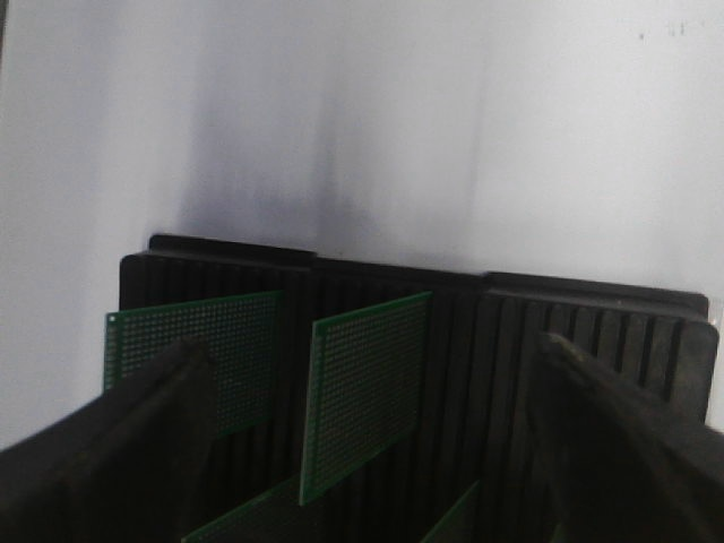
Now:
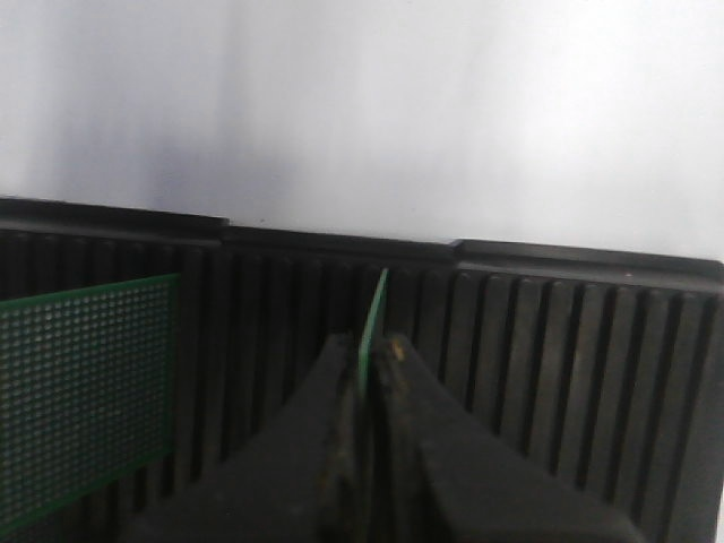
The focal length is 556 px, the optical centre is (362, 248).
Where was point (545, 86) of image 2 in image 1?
[560, 155]
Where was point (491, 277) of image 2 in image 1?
[506, 300]
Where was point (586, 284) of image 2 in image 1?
[579, 308]
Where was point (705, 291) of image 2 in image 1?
[674, 316]
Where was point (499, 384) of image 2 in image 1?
[512, 381]
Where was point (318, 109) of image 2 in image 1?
[384, 172]
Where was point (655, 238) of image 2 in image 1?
[650, 275]
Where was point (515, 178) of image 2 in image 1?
[535, 225]
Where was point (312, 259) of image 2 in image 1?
[375, 283]
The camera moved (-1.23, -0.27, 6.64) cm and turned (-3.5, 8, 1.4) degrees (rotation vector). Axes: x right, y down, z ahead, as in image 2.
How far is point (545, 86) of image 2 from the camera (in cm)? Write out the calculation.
In image 1: (560, 155)
Lens distortion: small
Corrected for the turn = (560, 155) rotated by (3.5, -8, -1.4) degrees = (475, 120)
Disparity in x = 475 - 545 = -70 px
Pixels from centre = 475 - 362 = 113 px
Depth = (focal length * move right - pixels from centre * move ahead) / disparity = (556 * (-1.23) - 113 * 6.64) / (-70) = (-683.88 - 750.32) / (-70) = -1434.2 / (-70) = 20.5 cm
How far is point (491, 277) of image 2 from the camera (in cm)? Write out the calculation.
In image 1: (506, 300)
Lens distortion: small
Corrected for the turn = (506, 300) rotated by (3.5, -8, -1.4) degrees = (426, 262)
Disparity in x = 426 - 491 = -65 px
Pixels from centre = 426 - 362 = 64 px
Depth = (focal length * move right - pixels from centre * move ahead) / disparity = (556 * (-1.23) - 64 * 6.64) / (-65) = (-683.88 - 424.96) / (-65) = -1108.84 / (-65) = 17.1 cm
